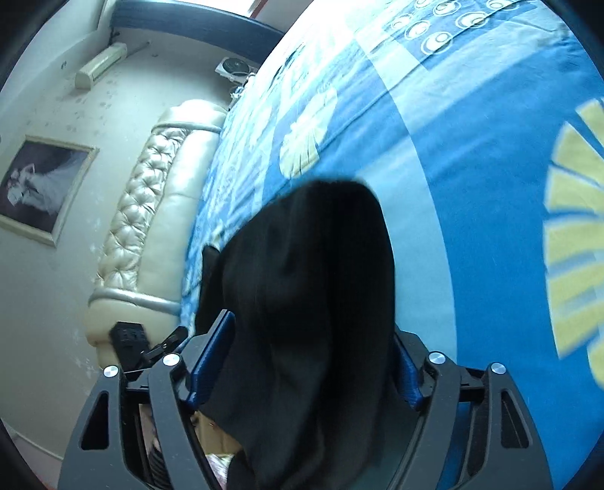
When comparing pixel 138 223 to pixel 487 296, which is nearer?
pixel 487 296

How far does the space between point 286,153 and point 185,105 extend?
1788 millimetres

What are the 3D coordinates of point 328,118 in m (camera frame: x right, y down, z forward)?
(0.028, -0.156, 0.236)

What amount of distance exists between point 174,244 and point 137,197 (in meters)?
0.43

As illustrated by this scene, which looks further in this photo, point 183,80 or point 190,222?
point 183,80

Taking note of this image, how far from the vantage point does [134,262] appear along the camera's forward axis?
3.203 ft

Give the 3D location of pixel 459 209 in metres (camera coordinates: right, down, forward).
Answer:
(0.081, -0.023, 0.101)

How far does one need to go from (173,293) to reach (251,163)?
859mm

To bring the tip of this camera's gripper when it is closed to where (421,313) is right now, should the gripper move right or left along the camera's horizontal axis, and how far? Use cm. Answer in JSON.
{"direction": "right", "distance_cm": 6.0}

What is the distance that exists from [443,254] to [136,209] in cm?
146.5

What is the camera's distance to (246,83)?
1.76m

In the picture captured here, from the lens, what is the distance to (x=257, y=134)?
0.52 m

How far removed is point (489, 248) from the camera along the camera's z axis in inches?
3.30

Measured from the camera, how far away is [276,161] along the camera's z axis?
1.124 ft

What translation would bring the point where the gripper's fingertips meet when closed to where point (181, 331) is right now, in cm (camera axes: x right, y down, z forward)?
(-17.2, 7.3, 14.5)

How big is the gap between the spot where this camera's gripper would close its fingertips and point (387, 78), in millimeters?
219

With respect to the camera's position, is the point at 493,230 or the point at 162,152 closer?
the point at 493,230

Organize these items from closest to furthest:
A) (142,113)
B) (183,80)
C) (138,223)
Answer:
(138,223), (142,113), (183,80)

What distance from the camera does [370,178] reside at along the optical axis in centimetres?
16.4

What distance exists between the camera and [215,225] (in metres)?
0.67

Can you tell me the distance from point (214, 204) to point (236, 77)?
212.1 centimetres

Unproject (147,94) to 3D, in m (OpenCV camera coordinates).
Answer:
(-1.584, -1.596, 1.495)

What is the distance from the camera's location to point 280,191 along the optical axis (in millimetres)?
297

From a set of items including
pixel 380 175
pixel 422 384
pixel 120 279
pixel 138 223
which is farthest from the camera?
pixel 138 223

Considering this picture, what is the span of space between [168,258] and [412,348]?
1.23 metres

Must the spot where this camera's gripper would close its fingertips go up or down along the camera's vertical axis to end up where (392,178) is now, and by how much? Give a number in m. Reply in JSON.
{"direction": "up", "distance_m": 0.088}

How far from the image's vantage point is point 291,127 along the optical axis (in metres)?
0.33
